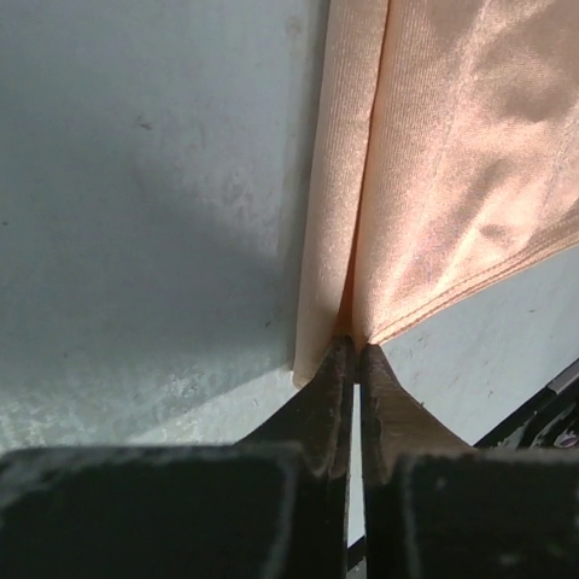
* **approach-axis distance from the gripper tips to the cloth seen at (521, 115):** 0.05 m
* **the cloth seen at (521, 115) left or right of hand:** right
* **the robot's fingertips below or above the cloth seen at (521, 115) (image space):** below
